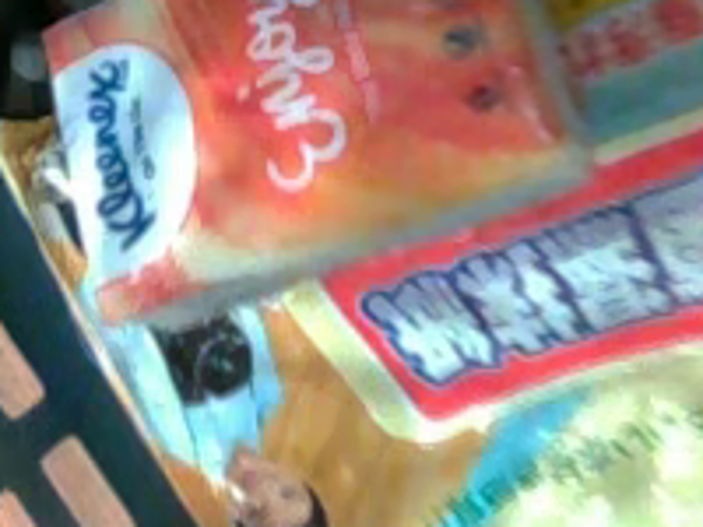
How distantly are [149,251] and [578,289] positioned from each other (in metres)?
0.068

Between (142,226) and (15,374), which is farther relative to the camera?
(15,374)

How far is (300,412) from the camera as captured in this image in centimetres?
20.5

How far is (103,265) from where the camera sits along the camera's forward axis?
16.6cm

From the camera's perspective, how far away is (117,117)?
0.536 feet

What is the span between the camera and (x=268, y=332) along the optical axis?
0.196 meters

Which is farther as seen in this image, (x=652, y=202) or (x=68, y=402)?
(x=68, y=402)

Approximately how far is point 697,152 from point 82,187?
0.294ft

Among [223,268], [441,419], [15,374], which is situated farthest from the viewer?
[15,374]

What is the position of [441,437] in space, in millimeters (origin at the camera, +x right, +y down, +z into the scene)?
(15, 30, 205)

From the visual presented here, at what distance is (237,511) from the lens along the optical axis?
0.214m

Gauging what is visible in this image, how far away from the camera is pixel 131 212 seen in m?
0.163

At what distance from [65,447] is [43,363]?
18 millimetres

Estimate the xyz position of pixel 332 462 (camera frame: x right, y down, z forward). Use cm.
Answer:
(-0.4, 3.5, 20.9)

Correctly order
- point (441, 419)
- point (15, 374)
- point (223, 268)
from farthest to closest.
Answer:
point (15, 374) → point (441, 419) → point (223, 268)

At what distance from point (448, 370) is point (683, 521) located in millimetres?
48

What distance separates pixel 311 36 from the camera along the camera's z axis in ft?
0.501

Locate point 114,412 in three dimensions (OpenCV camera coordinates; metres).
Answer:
(-0.052, 0.032, 0.250)

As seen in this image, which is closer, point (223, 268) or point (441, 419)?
point (223, 268)

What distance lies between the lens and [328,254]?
157mm

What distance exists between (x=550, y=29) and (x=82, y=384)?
14.0cm

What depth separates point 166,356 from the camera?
204mm

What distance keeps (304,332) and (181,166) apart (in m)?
0.046
